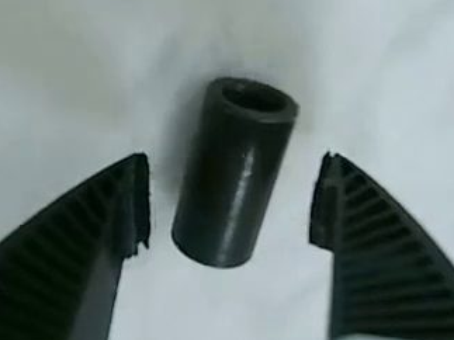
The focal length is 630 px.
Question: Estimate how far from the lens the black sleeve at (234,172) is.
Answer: Seen from the camera, the black sleeve at (234,172) lies at a depth of 12.9cm.

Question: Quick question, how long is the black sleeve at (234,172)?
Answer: The longest measurement of the black sleeve at (234,172) is around 4.1cm.

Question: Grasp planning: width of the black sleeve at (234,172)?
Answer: A gripper closing on the black sleeve at (234,172) needs an opening of about 1.9cm.

